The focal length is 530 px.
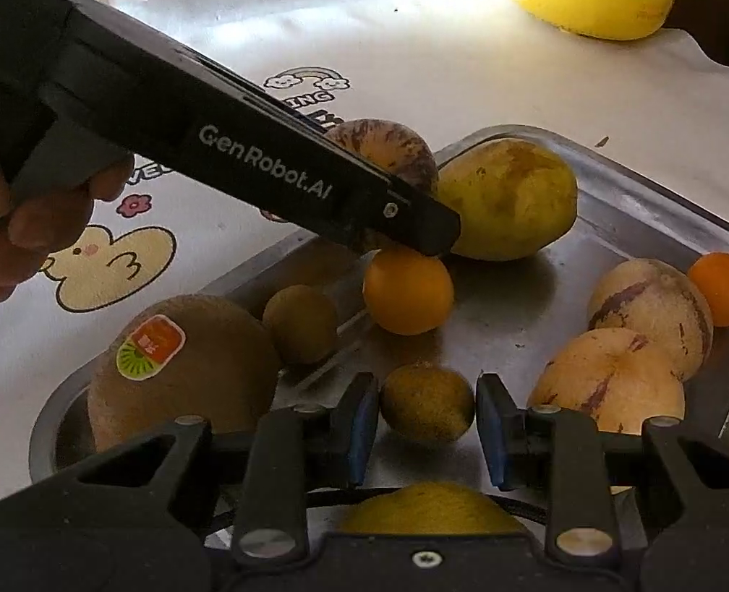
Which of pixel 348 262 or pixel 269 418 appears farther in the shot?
pixel 348 262

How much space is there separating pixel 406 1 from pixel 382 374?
41.7 centimetres

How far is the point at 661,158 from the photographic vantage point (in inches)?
12.01

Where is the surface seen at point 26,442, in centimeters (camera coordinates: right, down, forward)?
(-12.8, 5.6, 16.9)

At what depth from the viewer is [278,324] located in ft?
0.61

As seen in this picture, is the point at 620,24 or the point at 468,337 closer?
the point at 468,337

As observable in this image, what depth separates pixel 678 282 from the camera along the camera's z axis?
0.17 meters

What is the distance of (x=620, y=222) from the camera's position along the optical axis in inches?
9.94

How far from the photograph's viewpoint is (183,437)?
88 millimetres

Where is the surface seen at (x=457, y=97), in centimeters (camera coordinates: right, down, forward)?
(6.1, -13.2, 34.2)

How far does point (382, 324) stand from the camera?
19.4 cm

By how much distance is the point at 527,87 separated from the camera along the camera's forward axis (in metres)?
0.36

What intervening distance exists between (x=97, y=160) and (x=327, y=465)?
10.6 centimetres

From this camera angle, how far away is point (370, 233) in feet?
0.47

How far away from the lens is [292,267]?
22.0 cm

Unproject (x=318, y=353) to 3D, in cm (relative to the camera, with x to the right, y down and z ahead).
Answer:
(-1.6, 2.0, 19.1)

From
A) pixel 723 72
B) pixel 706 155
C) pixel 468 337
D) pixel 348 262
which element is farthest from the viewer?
pixel 723 72

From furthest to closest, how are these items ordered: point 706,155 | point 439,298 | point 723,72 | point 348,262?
point 723,72
point 706,155
point 348,262
point 439,298

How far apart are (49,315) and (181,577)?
0.20 m

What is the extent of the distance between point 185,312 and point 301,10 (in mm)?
392

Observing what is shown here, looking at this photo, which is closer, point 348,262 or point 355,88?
point 348,262

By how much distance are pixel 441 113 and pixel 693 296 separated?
209 millimetres

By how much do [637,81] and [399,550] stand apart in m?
0.44
